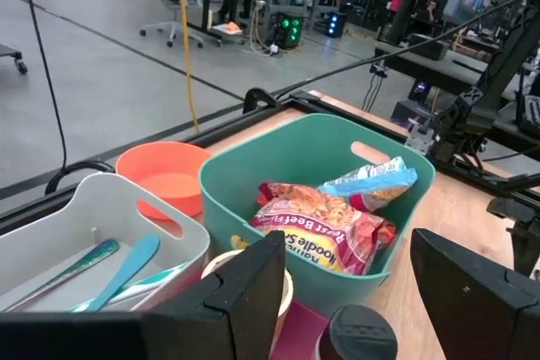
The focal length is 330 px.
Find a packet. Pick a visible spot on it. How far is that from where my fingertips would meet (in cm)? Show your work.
Where the fingertips would meet: pixel (345, 239), depth ~ 11.0 cm
Packet: pixel (331, 230), depth ~ 28.7 cm
Forward = object depth - fingertip depth = 28.7 - 11.0 = 17.7 cm
Right of the fingertips ~ 0.4 cm
Down from the fingertips ~ 2.3 cm
Distance = sqrt(forward**2 + right**2 + down**2) = sqrt(17.7**2 + 0.4**2 + 2.3**2) = 17.9 cm
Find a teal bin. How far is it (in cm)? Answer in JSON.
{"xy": [303, 155], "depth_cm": 46.1}
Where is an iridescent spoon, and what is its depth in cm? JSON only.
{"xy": [107, 246], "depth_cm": 32.6}
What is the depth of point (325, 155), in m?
0.482
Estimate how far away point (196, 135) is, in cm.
52.7
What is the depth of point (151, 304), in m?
0.231
